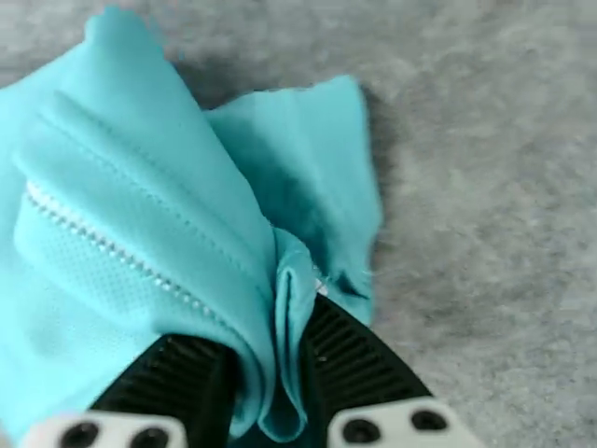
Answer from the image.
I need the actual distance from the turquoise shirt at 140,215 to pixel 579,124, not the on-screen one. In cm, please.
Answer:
about 15.0 centimetres
